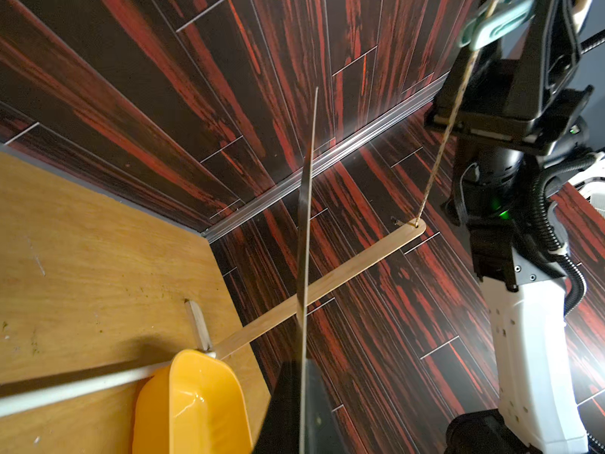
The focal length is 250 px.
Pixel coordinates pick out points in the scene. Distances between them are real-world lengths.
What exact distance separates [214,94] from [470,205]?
406 mm

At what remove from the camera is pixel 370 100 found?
69.4cm

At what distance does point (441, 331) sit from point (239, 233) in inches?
23.92

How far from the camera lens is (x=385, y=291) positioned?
2.248ft

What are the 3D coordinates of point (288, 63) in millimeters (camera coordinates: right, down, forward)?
(-25, -273, 457)

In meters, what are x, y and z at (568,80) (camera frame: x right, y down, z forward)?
(0.189, -0.098, 0.189)

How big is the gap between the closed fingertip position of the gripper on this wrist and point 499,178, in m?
0.252

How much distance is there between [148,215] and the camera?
1.753 feet

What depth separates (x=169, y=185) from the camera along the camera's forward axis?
1.805ft

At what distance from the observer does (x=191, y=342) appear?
45.9 centimetres

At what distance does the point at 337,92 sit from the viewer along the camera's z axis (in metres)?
0.592

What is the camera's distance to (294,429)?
6.3 cm

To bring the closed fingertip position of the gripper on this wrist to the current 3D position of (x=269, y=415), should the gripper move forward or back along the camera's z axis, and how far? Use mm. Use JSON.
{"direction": "back", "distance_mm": 29}

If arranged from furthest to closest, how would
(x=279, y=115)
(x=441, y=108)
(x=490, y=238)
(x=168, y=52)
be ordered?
1. (x=279, y=115)
2. (x=168, y=52)
3. (x=490, y=238)
4. (x=441, y=108)

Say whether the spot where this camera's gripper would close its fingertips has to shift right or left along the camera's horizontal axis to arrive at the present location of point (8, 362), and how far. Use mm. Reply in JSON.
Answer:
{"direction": "left", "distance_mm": 259}

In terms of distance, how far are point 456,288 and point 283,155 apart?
0.544 meters

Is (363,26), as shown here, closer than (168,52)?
No

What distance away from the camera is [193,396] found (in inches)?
15.07

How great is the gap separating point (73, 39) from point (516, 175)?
0.481 metres

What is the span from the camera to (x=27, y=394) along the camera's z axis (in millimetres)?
215

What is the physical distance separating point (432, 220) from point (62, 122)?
2.586 ft

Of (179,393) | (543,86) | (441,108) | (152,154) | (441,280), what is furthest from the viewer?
(441,280)

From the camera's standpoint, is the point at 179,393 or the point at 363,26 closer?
the point at 179,393

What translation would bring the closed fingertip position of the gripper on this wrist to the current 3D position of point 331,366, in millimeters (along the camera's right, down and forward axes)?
(79, 292, 572)

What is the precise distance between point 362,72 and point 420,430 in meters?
0.790

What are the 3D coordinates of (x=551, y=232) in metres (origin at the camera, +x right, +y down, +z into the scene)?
(0.231, 0.005, 0.245)

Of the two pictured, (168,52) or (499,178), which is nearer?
(499,178)
